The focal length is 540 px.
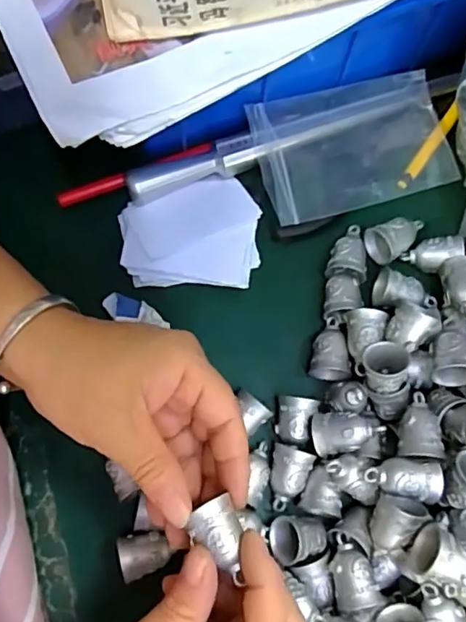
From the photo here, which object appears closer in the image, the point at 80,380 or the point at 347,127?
the point at 80,380

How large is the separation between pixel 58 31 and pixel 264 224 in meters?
0.157

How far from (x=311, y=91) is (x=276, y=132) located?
0.036 m

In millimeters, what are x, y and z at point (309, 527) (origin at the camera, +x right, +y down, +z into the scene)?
(42, 118, 292)

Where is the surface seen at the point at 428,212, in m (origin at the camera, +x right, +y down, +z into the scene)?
(0.128, -0.065, 0.363)

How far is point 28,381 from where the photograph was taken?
23.8cm

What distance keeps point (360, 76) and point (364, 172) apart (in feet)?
0.211

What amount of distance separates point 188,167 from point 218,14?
9.0 centimetres

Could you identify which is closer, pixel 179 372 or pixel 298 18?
pixel 179 372

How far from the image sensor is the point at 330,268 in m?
0.337

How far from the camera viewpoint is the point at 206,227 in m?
0.347

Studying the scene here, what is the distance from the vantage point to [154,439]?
23.3 cm

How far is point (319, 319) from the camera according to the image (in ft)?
1.110

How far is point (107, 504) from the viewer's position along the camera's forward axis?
0.312m

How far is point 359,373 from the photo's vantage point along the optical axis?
0.317m

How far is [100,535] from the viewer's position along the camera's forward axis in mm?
308

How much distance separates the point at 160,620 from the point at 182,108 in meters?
0.236

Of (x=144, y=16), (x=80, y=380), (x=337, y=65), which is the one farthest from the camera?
(x=337, y=65)

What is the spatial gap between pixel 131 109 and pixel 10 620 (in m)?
0.269

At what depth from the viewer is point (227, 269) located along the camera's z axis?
1.100 feet

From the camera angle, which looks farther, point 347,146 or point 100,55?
point 347,146

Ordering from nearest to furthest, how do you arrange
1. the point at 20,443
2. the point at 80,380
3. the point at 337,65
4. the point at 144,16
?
the point at 80,380, the point at 144,16, the point at 20,443, the point at 337,65

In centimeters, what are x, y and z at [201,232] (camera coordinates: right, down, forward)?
(-2.0, -4.9, 34.6)
